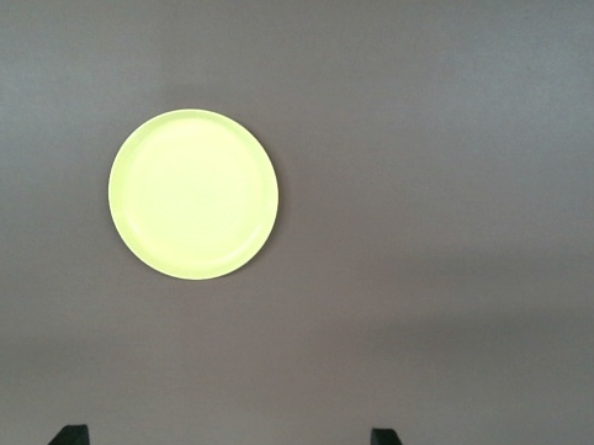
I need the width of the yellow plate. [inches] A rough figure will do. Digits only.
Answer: 7
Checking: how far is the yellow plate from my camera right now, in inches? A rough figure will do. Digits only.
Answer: 21
